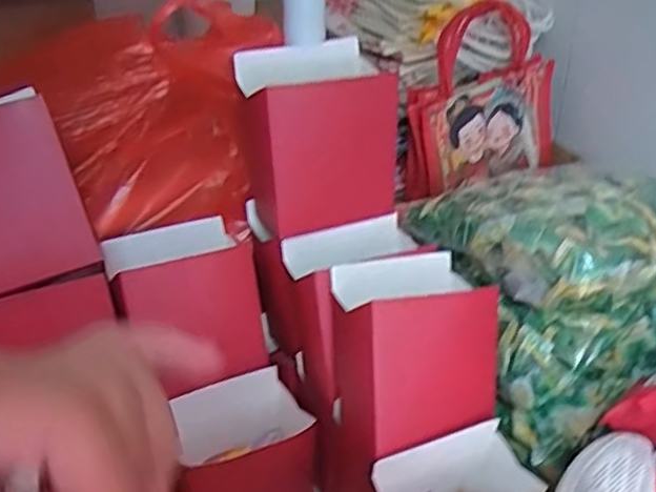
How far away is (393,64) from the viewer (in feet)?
3.556

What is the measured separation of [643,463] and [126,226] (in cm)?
61.4

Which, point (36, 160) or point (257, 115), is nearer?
point (36, 160)

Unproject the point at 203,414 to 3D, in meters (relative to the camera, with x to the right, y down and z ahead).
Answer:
(-0.147, 0.199, 0.814)

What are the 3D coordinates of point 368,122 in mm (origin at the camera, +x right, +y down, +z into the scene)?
(43, -132, 733)

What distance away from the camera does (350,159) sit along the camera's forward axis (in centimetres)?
75.2

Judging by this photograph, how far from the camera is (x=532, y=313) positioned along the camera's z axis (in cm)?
80.2

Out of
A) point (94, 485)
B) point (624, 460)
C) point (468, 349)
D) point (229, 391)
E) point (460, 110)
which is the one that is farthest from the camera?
point (460, 110)

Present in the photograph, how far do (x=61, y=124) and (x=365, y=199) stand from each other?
347 mm

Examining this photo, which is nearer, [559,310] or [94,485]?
[94,485]

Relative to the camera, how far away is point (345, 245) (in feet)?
2.672

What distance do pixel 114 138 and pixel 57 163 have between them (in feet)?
0.405

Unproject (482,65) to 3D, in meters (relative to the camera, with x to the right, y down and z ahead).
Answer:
(0.255, -0.298, 1.130)

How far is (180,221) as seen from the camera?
85.8 centimetres

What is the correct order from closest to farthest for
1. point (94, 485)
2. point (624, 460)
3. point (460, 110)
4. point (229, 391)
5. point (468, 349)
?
point (94, 485), point (624, 460), point (468, 349), point (229, 391), point (460, 110)

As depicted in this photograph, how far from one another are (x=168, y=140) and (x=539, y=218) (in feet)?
1.496

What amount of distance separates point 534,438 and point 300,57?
520mm

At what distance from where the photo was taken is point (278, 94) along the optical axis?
68.2 cm

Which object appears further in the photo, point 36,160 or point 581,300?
point 581,300

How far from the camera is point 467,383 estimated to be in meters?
0.728

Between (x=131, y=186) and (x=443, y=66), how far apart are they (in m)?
0.487

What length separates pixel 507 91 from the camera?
1058 mm

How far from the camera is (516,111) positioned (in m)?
1.089
